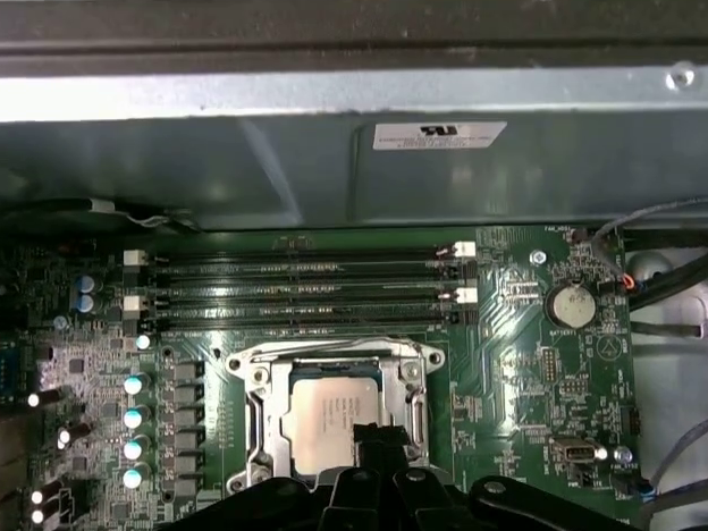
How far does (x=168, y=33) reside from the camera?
67 millimetres

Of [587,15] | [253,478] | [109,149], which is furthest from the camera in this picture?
[253,478]

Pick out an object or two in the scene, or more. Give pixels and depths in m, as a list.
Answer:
- round coin battery (570,306): 0.209 m

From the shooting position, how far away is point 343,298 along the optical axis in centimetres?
21.1

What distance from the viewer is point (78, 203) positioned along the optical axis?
0.540ft

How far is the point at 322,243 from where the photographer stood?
214mm

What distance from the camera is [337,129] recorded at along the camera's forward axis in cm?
10.1

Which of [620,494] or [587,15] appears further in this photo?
[620,494]

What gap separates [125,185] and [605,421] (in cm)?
23.0

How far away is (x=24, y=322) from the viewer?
20.7 centimetres

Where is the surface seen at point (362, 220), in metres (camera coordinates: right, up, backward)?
(0.004, 0.020, -0.206)

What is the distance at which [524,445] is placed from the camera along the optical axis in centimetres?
20.9

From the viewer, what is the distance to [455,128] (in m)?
0.104

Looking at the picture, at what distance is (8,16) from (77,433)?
18.8 centimetres

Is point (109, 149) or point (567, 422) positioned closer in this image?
point (109, 149)

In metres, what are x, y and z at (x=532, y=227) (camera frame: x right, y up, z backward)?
(0.087, 0.019, -0.219)

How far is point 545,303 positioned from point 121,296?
202 mm

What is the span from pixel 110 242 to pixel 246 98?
179mm
